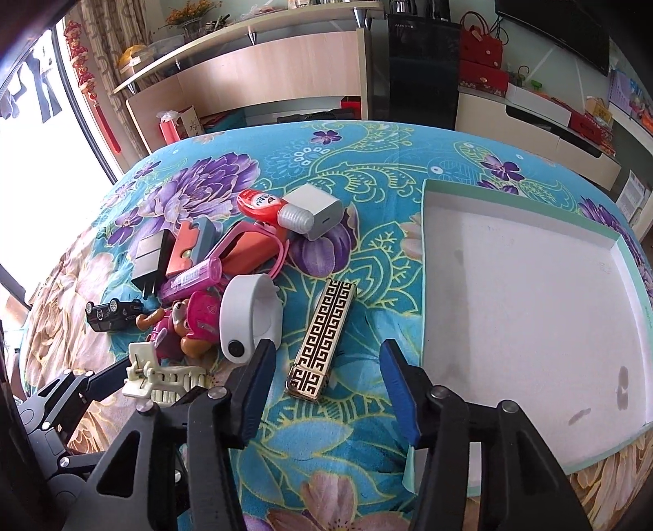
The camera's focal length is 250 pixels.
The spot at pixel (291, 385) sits 0.128 meters from the camera.
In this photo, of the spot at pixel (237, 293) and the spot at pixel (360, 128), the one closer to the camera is the spot at pixel (237, 293).
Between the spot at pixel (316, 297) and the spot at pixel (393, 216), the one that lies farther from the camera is the spot at pixel (393, 216).
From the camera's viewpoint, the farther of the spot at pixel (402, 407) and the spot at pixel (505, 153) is the spot at pixel (505, 153).
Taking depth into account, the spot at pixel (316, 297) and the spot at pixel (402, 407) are 0.108 meters apart.
